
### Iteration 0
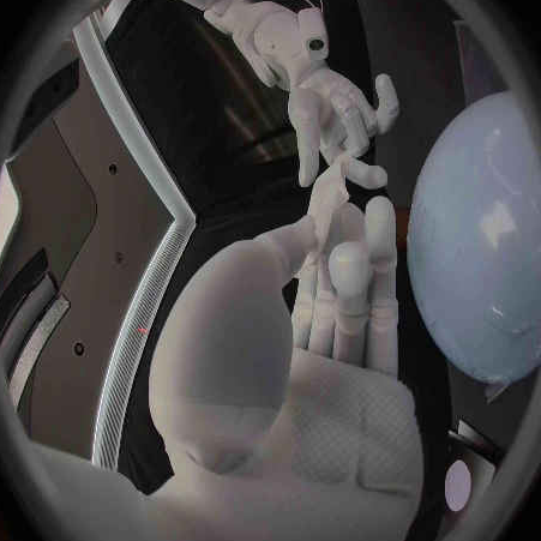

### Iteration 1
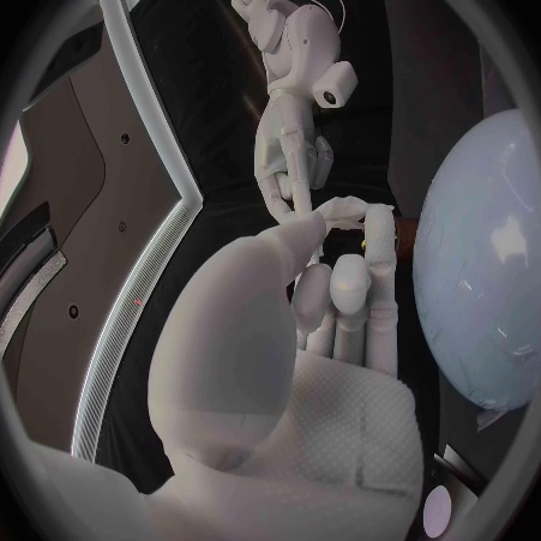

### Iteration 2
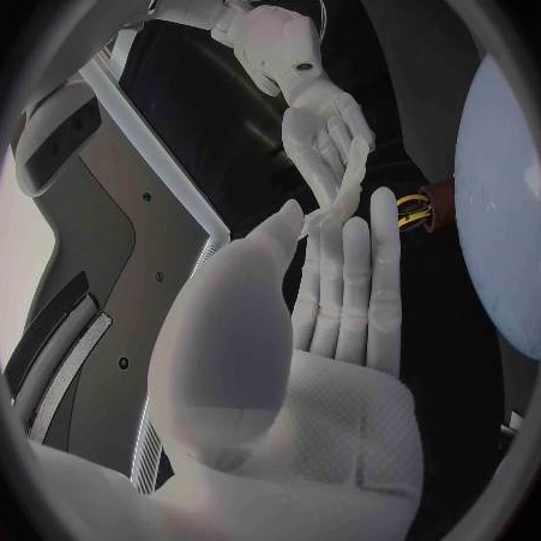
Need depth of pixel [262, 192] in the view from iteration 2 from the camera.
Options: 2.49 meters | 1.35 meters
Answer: 1.35 meters

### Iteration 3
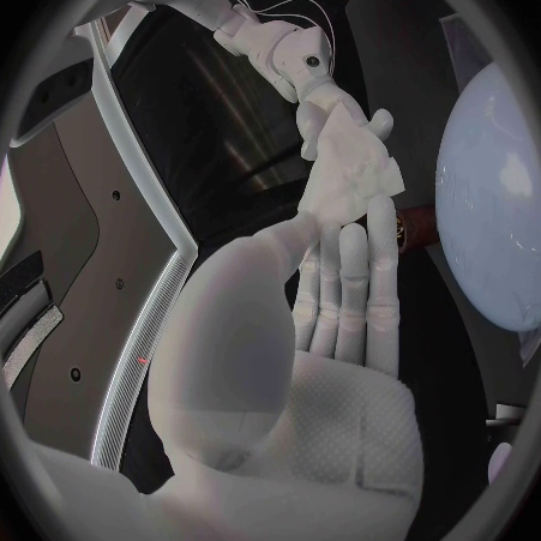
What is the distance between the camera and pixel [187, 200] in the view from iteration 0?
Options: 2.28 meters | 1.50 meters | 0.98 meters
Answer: 1.50 meters
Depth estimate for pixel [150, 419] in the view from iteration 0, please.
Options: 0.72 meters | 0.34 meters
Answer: 0.72 meters
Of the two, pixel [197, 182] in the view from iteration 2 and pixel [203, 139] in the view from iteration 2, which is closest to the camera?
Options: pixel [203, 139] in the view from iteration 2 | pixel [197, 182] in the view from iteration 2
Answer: pixel [203, 139] in the view from iteration 2
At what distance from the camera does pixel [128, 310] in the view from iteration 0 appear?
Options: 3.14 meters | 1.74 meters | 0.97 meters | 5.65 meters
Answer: 0.97 meters
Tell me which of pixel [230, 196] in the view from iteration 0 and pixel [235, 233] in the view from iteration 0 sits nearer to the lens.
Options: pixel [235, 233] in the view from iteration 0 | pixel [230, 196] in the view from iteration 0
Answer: pixel [235, 233] in the view from iteration 0
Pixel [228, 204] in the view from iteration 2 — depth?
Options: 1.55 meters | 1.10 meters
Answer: 1.55 meters
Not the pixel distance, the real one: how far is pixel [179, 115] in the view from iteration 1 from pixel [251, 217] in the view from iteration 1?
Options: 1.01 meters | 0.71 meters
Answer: 1.01 meters
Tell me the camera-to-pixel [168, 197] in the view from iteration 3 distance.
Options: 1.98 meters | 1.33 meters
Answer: 1.33 meters
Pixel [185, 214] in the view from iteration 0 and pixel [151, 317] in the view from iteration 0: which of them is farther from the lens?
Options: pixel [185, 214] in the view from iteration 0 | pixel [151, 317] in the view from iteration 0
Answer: pixel [185, 214] in the view from iteration 0
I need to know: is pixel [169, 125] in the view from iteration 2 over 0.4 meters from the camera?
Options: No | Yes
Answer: Yes
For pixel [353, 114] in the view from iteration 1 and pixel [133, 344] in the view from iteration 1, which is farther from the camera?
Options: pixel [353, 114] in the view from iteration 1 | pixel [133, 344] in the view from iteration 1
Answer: pixel [133, 344] in the view from iteration 1
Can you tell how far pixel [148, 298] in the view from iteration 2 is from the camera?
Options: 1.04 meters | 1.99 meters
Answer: 1.04 meters
